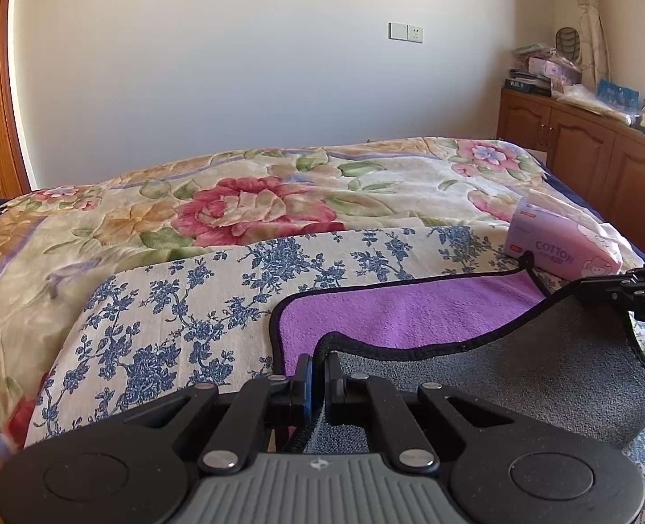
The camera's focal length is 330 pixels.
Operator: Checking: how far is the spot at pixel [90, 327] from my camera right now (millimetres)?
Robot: 265 mm
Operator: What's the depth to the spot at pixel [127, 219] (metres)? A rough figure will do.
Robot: 0.52 m
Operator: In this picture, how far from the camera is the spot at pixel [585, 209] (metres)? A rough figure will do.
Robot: 0.58 m
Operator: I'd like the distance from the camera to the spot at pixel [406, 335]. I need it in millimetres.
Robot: 260 mm
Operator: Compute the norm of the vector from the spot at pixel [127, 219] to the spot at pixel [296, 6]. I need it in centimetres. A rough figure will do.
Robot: 124 cm
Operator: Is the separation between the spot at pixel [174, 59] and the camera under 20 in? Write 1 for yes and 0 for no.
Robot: 0
